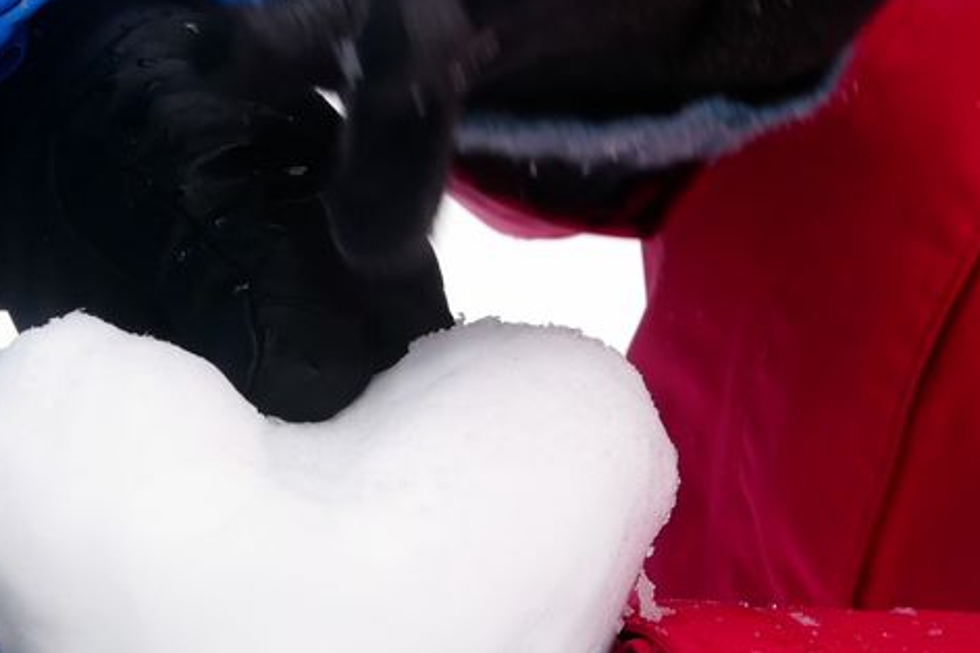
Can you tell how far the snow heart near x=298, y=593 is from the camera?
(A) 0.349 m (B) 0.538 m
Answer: A
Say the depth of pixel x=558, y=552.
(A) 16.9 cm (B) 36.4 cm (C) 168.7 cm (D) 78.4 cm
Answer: B
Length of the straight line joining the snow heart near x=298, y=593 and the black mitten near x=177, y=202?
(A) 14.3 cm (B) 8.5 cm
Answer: A
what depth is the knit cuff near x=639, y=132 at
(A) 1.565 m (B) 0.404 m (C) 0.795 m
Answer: B
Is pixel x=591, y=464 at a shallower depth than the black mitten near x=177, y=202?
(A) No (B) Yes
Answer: B
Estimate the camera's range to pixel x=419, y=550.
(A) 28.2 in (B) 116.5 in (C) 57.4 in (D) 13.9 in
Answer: D
